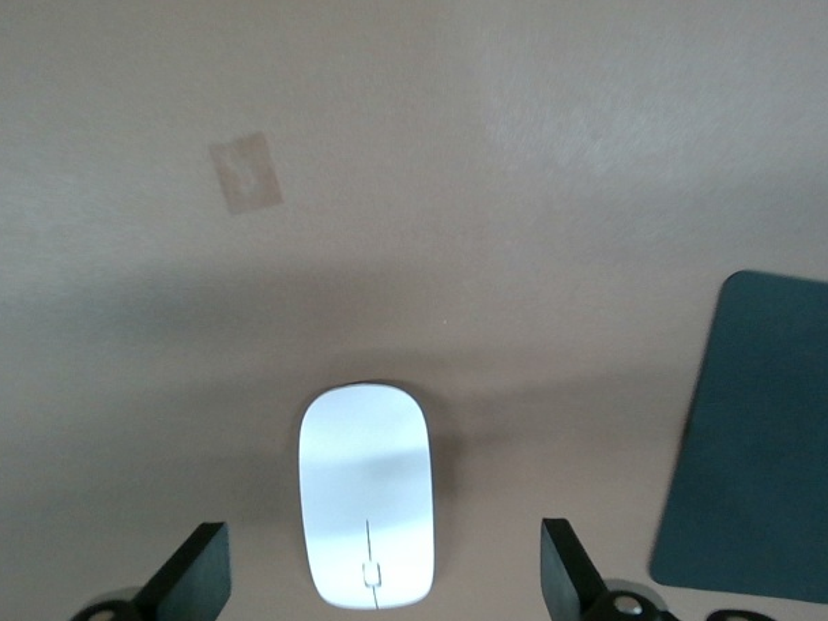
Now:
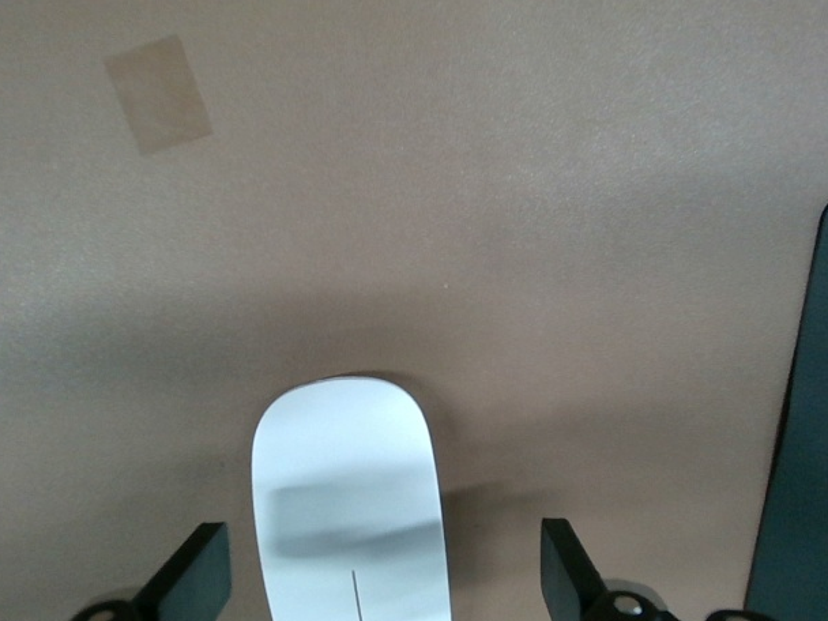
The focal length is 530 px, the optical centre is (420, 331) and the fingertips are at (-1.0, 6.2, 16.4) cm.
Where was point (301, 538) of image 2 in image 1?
[330, 496]
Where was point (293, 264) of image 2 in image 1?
[335, 300]
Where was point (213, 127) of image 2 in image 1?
[284, 198]
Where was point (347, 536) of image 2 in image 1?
[363, 496]
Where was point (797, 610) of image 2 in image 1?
[696, 566]
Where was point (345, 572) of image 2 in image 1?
[360, 520]
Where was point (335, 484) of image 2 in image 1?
[356, 463]
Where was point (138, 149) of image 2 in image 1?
[227, 209]
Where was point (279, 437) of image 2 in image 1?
[317, 429]
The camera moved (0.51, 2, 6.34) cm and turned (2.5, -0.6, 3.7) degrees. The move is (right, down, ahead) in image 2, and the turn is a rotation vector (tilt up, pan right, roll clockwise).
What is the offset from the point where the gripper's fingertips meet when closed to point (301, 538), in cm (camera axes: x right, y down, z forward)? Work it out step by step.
Match in image 1: (330, 496)
Lens distortion: small
With the camera's turn undone = (330, 496) rotated by (-2.5, 0.6, -3.7) degrees = (346, 527)
Shift in x = 346 - 301 = 45 px
Pixels from centre = 346 - 420 = -74 px
Depth = (focal length * move right - pixels from centre * move ahead) / shift = (530 * 0.51 - (-74) * 6.34) / 45 = (270.3 - (-469.16)) / 45 = 739.46 / 45 = 16.4 cm
Right of the camera = (x - centre x) * depth / focal length = (301 - 420) * 16.4 / 530 = -3.7 cm
Down from the camera = (y - centre y) * depth / focal length = (538 - 331) * 16.4 / 530 = 6.4 cm
From the fingertips = (right, down, depth) - fingertips = (-3.7, 6.4, 16.4) - (-1.0, 6.2, 16.4) = (-2.7, 0.2, 0.0) cm
Between the fingers? maybe
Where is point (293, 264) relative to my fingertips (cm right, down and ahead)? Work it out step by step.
Match in image 1: (335, 300)
Lens distortion: small
With the camera's turn undone = (335, 300) rotated by (-2.5, 0.6, -3.7) degrees = (340, 329)
Shift in y = 329 - 264 = 65 px
Pixels from centre = 329 - 331 = -2 px
Depth = (focal length * move down - pixels from centre * move ahead) / shift = (530 * 2 - (-2) * 6.34) / 65 = (1060 - (-12.68)) / 65 = 1072.68 / 65 = 16.5 cm
Right of the camera = (x - centre x) * depth / focal length = (293 - 420) * 16.5 / 530 = -4.0 cm
Down from the camera = (y - centre y) * depth / focal length = (264 - 331) * 16.5 / 530 = -2.1 cm
From the fingertips = (right, down, depth) - fingertips = (-4.0, -2.1, 16.5) - (-1.0, 6.2, 16.4) = (-3.0, -8.3, 0.1) cm
Between the fingers? no
